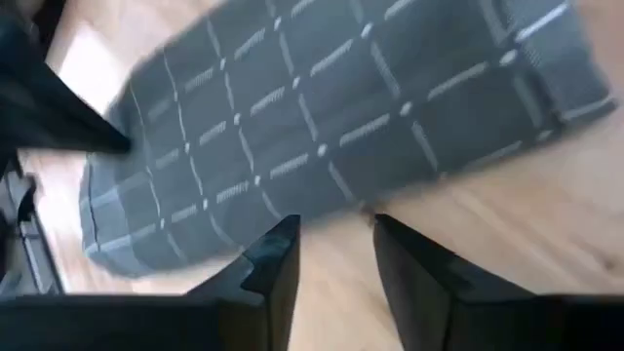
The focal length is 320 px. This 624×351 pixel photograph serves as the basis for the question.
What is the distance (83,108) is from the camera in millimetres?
173

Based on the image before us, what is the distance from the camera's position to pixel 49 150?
175 mm

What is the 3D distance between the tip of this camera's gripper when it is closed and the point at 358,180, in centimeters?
3.8

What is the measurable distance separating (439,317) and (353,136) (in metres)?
0.088

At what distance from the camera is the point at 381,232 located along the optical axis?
9.8 centimetres

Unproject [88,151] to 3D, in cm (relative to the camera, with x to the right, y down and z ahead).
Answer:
(-13.1, -1.4, 18.6)

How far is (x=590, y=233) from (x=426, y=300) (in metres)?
0.078

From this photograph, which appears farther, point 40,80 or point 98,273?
point 98,273

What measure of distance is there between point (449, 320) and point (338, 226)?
0.094m

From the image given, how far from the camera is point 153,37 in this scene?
0.262 m

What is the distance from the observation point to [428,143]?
4.99 inches

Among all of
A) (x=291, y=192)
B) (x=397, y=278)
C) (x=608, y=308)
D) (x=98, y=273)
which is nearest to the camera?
(x=608, y=308)

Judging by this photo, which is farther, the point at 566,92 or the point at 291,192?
the point at 291,192

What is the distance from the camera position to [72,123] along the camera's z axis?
169mm

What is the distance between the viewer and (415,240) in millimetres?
84

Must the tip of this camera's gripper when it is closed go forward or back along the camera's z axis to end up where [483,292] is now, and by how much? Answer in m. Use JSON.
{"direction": "back", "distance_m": 0.050}

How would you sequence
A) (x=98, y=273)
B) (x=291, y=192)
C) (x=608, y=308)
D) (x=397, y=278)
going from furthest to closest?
(x=98, y=273), (x=291, y=192), (x=397, y=278), (x=608, y=308)

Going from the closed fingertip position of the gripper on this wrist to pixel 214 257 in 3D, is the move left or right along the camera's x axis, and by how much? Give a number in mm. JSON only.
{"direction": "left", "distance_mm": 68}

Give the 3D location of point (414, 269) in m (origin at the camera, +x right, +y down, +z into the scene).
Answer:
(0.025, 0.023, 0.077)

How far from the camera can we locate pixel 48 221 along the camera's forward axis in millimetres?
356

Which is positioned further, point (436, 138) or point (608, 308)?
point (436, 138)

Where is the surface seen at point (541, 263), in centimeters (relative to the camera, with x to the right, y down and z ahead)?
(8.4, 3.2, 11.4)

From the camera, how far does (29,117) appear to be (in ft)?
0.514

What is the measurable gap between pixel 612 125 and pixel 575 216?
0.108ft

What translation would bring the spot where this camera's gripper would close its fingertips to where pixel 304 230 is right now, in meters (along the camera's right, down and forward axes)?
(-0.013, 0.009, 0.053)

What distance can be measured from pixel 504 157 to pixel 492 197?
0.016m

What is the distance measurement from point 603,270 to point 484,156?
52 millimetres
